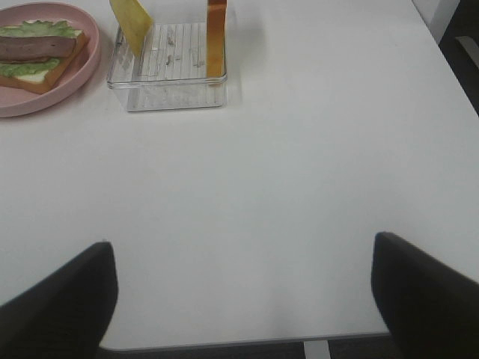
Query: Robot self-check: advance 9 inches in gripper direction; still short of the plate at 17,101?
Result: yes
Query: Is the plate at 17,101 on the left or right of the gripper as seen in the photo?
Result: left
